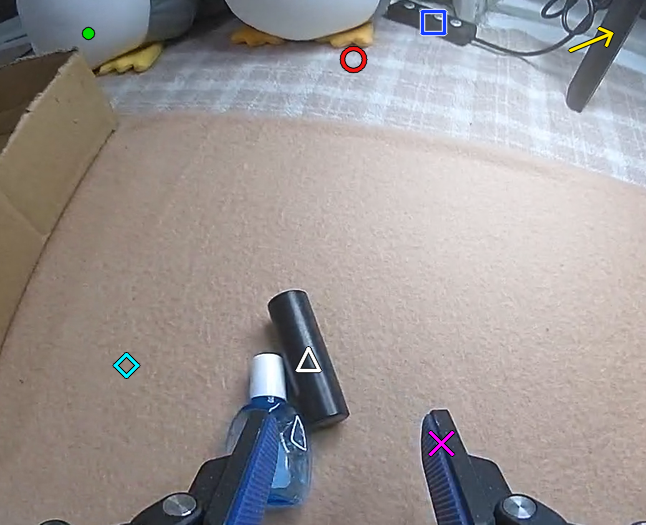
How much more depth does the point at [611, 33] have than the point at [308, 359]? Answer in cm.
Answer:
4.0 cm, approximately.
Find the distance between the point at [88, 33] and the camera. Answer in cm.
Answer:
Around 27.5 cm.
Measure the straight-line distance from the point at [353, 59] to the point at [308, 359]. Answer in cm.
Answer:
Around 21.3 cm, point to point.
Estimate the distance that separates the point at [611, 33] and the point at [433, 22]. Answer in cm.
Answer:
I get 13.2 cm.
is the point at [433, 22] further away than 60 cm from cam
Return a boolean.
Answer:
false
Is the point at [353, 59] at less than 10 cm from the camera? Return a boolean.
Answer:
false
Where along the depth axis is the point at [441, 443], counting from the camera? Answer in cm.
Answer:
Roughly 9.6 cm.
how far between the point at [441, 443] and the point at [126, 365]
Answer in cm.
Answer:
14.3 cm
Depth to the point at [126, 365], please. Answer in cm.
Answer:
The camera is 18.0 cm from the point at [126, 365].
